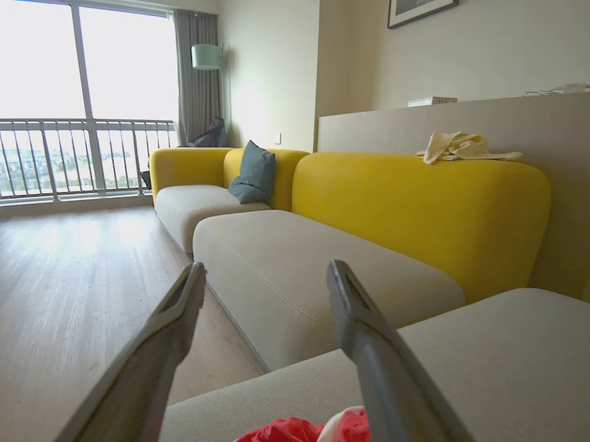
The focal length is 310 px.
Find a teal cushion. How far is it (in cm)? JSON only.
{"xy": [252, 185], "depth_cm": 186.2}
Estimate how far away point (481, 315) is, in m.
0.667
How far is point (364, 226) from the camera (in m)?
1.233
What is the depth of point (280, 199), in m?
1.792
